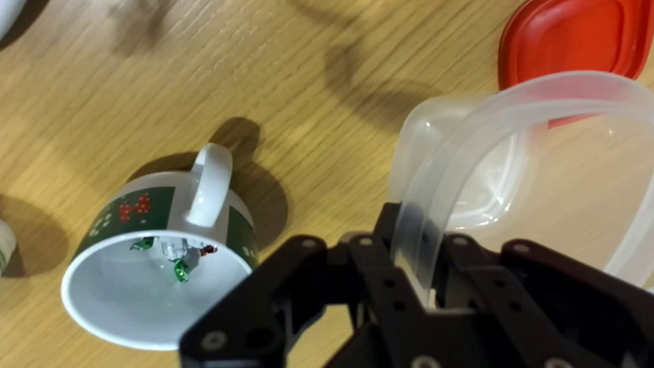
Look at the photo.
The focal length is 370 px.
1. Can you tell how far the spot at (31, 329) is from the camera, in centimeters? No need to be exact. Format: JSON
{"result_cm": 37}
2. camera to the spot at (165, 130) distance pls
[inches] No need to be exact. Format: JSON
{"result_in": 11}
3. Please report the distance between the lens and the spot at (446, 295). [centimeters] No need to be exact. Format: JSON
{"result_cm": 12}
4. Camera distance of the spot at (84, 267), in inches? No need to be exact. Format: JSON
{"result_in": 9}
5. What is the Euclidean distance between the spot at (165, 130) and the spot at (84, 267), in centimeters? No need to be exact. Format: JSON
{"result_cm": 10}
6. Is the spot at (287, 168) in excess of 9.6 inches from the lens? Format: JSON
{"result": true}
